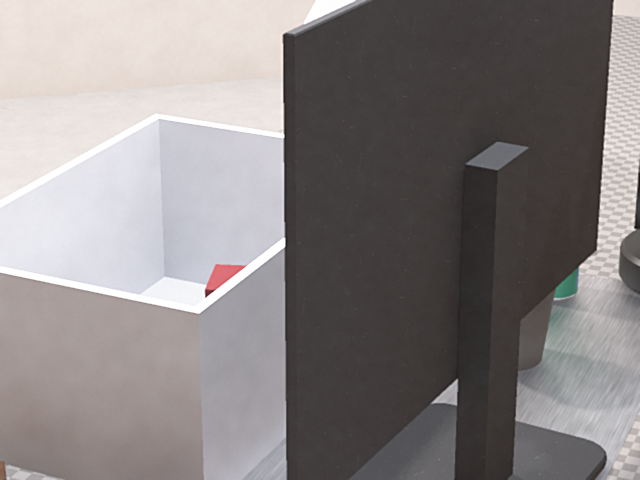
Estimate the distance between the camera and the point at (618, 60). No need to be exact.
8 ft
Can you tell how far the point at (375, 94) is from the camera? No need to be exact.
3 ft
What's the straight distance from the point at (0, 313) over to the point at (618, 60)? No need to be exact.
4 ft
